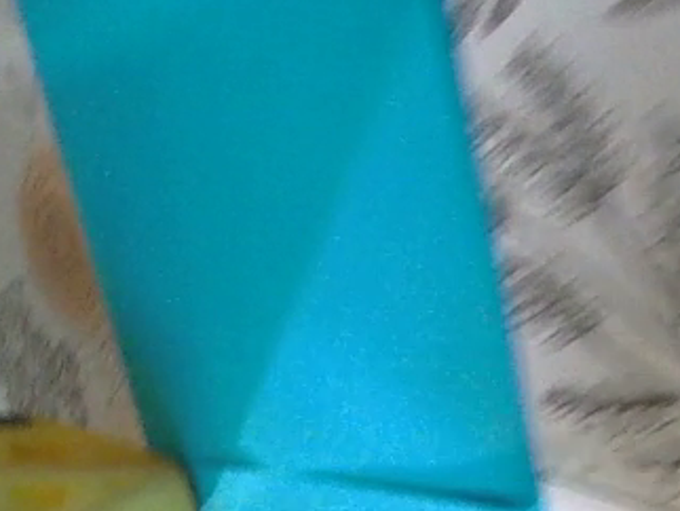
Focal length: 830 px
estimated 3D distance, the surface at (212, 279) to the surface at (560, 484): 72 mm
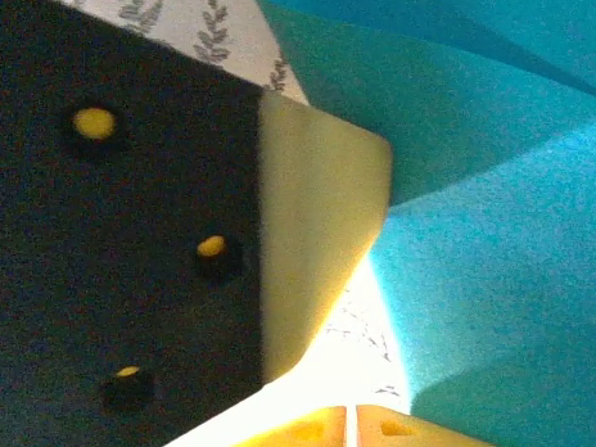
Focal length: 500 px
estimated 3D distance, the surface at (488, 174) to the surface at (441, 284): 22 mm
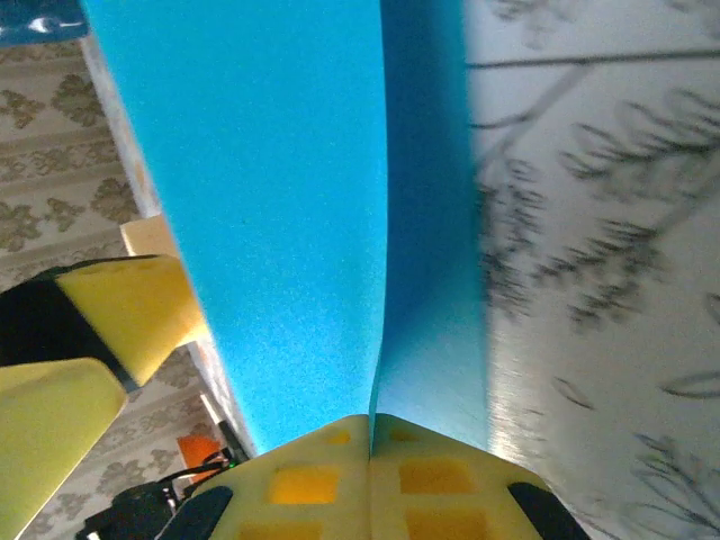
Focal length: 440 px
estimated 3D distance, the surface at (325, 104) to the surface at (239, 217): 43 mm
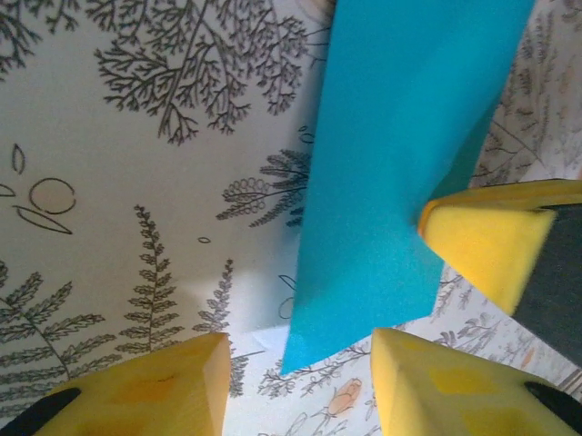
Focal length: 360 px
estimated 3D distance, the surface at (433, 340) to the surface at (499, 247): 94 mm
